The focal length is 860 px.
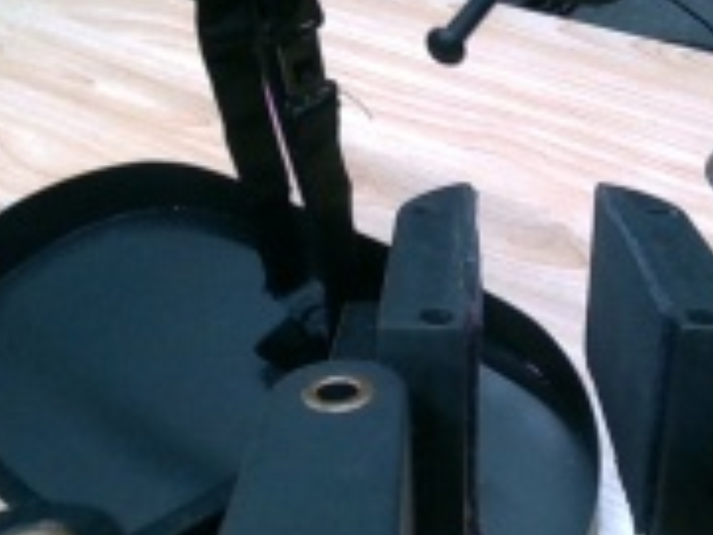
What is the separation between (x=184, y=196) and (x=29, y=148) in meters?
0.125

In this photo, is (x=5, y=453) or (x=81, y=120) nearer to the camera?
(x=5, y=453)

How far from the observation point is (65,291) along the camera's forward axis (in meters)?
0.402

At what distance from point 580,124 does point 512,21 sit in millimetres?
109

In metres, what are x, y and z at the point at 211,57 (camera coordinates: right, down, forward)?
(-0.038, -0.057, 0.235)

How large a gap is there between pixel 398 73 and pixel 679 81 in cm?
15.4

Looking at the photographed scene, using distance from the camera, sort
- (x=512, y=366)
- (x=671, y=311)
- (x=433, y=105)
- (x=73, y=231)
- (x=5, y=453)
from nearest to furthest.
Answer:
(x=671, y=311), (x=512, y=366), (x=5, y=453), (x=73, y=231), (x=433, y=105)

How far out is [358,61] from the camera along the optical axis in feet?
1.634

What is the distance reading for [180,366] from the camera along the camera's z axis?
0.357 meters

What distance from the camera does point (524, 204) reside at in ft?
1.279

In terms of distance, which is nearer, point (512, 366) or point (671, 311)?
point (671, 311)

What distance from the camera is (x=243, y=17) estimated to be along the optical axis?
0.743 ft

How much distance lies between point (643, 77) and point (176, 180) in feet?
0.806

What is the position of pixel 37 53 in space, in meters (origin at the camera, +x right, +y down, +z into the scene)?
(-0.200, -0.137, 0.568)

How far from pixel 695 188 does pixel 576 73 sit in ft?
0.360

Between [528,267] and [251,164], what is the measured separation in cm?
14.5

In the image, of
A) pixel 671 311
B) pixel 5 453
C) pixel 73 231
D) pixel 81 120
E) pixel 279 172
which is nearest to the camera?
pixel 671 311

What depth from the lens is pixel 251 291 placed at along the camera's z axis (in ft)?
1.242

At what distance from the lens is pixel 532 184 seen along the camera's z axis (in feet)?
1.304

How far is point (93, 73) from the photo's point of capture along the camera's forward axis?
21.15 inches

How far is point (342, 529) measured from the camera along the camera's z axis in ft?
0.191

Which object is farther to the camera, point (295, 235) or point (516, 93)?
point (516, 93)

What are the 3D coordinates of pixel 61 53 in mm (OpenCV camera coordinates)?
(-184, -136, 563)
